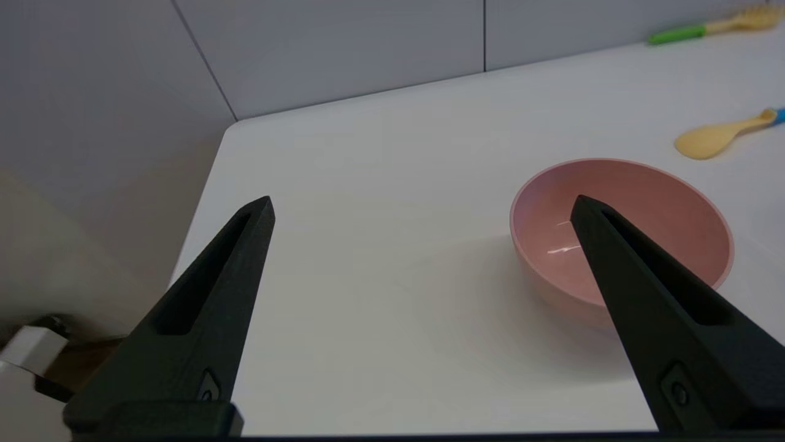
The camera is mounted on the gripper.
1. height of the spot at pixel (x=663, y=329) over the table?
Roughly 23.2 cm.
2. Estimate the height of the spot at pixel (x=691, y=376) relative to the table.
Roughly 23.3 cm.
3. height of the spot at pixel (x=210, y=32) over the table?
Roughly 13.6 cm.
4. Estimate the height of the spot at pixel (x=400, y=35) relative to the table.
Roughly 7.8 cm.
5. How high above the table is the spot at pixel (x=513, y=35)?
Roughly 4.6 cm.
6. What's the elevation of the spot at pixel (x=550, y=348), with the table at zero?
Roughly 0.0 cm.
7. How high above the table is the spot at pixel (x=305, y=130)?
Roughly 0.0 cm.
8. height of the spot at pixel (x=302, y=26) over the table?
Roughly 11.8 cm.
